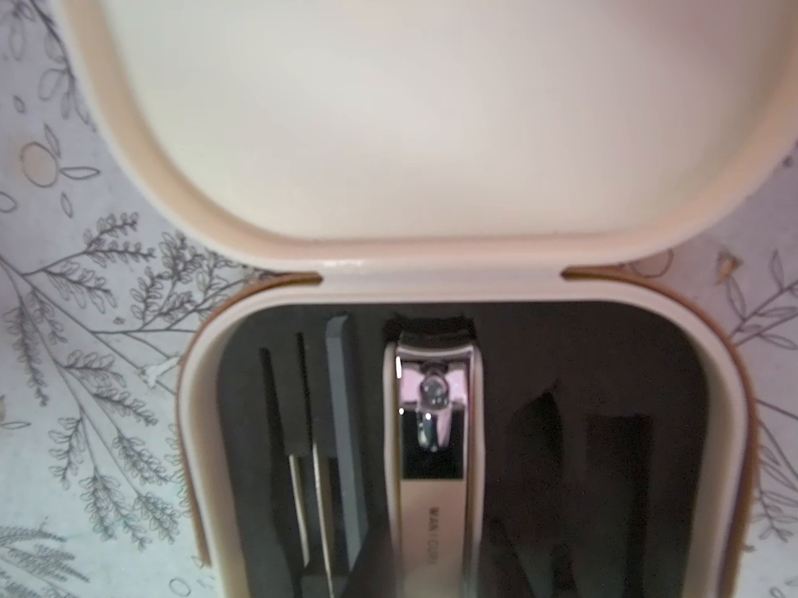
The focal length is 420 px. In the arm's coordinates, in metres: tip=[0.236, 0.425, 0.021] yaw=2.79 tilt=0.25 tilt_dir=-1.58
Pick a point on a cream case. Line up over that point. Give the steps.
Cream case: at (720, 439)
Going straight down, the gripper lands at: (437, 553)
Error right in the image ≈ 0.061 m
Error up in the image ≈ 0.026 m
Image right, in the arm's axes = (cos(yaw), sin(yaw)) = (cos(2.79), sin(2.79)) = (-0.939, 0.344)
Image up, in the arm's axes = (-sin(yaw), cos(yaw)) = (-0.344, -0.939)
Move = error right · image right + error up · image up = 0.061 · (-0.939, 0.344) + 0.026 · (-0.344, -0.939) = (-0.066, -0.003) m
New position = tip + move = (0.236, 0.425) + (-0.066, -0.003) = (0.170, 0.422) m
Length of the move = √((-0.066)² + (-0.003)²) = 0.066 m
Lined up before the move (within 0.02 m)? 0.066 ≥ 0.02, so no
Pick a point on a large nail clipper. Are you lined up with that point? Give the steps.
Large nail clipper: at (436, 464)
Going straight down, the gripper lands at: (437, 553)
Error right in the image ≈ 0.000 m
Error up in the image ≈ 0.023 m
Image right, in the arm's axes = (cos(yaw), sin(yaw)) = (cos(2.79), sin(2.79)) = (-0.939, 0.344)
Image up, in the arm's axes = (-sin(yaw), cos(yaw)) = (-0.344, -0.939)
Move = error right · image right + error up · image up = 0.000 · (-0.939, 0.344) + 0.023 · (-0.344, -0.939) = (-0.008, -0.022) m
New position = tip + move = (0.236, 0.425) + (-0.008, -0.022) = (0.228, 0.403) m
Length of the move = √((-0.008)² + (-0.022)²) = 0.023 m
Lined up (within 0.02 m)? 0.023 ≥ 0.02, so no
